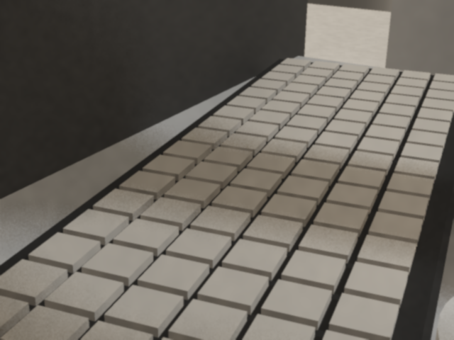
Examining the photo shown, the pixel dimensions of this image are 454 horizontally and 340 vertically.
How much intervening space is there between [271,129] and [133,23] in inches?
3.50

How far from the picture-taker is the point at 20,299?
0.20 metres

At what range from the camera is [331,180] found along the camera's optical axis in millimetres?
276

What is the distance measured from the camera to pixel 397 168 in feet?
0.93

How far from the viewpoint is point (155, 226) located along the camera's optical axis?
233 millimetres

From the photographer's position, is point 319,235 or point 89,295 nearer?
point 89,295

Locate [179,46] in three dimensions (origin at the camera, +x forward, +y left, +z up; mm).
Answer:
(387, 26, 69)

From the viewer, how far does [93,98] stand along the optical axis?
330mm

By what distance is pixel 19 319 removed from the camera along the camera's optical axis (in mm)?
188

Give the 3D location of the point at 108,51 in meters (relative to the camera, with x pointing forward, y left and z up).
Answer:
(0.333, 0.057, 0.057)

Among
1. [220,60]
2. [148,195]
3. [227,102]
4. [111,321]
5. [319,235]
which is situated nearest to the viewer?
[111,321]

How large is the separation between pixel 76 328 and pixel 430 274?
107mm

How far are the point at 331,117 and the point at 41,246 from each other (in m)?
0.18

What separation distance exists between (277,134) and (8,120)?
4.67 inches

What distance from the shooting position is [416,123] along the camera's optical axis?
1.107ft

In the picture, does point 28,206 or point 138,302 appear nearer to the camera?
point 138,302

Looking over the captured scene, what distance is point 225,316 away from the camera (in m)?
0.19

